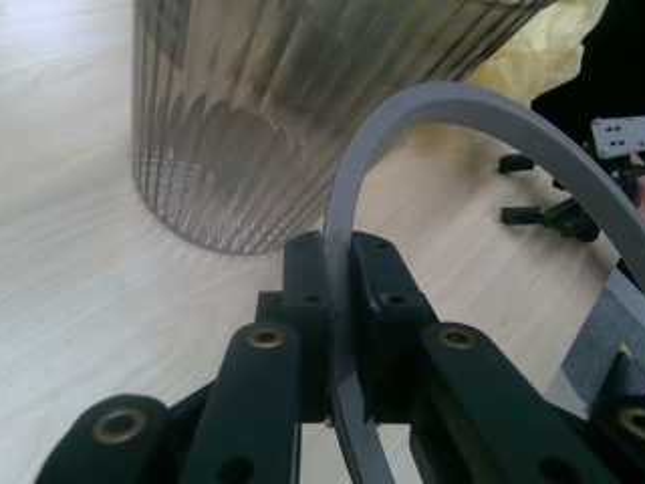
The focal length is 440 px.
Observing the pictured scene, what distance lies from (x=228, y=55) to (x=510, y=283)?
0.40 meters

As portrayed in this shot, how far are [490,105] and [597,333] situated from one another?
5.539 feet

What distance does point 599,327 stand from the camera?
5.211 feet

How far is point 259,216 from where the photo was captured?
0.29 meters

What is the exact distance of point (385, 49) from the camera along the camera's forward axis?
0.17 meters

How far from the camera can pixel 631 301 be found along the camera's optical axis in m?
1.72

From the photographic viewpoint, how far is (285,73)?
18.5 cm

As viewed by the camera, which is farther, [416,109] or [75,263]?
[75,263]

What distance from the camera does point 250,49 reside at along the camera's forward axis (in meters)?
0.18

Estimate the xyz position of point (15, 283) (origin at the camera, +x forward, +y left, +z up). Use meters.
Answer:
(0.271, 0.201, -0.027)

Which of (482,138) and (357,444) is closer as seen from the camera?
(357,444)

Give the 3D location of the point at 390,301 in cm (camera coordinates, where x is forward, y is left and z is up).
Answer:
(7.9, -1.2, -1.1)

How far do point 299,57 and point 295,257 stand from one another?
0.365ft

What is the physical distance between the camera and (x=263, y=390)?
6.0 cm

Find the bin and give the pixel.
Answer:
(271, 122)

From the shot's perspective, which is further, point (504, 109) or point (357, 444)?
point (504, 109)

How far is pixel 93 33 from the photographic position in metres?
0.39

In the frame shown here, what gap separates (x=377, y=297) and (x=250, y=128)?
16.1 centimetres
